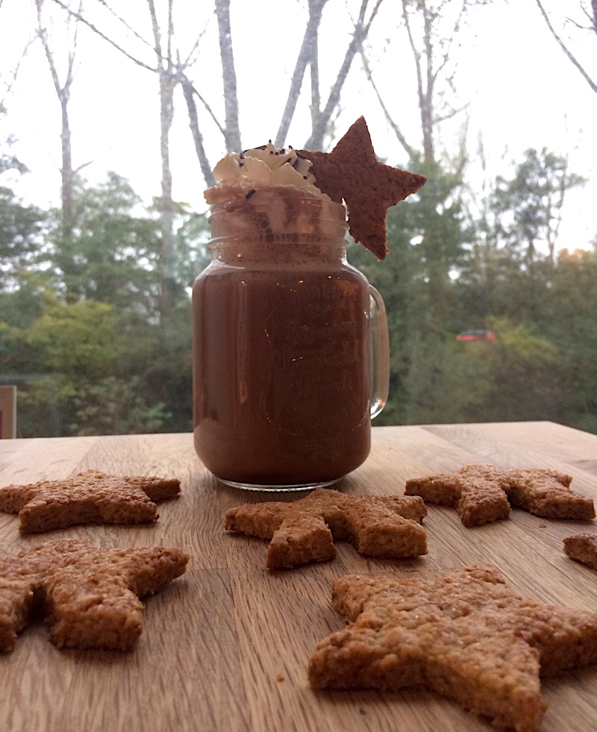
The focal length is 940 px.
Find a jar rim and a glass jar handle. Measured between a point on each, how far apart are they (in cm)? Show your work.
Jar rim: at (274, 198), depth ≈ 40.7 cm
Glass jar handle: at (379, 352), depth ≈ 48.6 cm
Difference in the image plane ≈ 8.4 cm
Depth difference = 48.6 − 40.7 = 7.9 cm
Straight-line distance = √(difference in the image plane² + depth difference²) = √(8.4² + 7.9²) = 11.5 cm
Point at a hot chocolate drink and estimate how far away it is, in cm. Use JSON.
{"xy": [291, 315], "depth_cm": 40.5}
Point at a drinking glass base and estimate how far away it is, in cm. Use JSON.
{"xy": [279, 486], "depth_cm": 42.2}
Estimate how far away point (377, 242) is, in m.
0.432
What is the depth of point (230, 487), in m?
0.438
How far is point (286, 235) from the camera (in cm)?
41.2
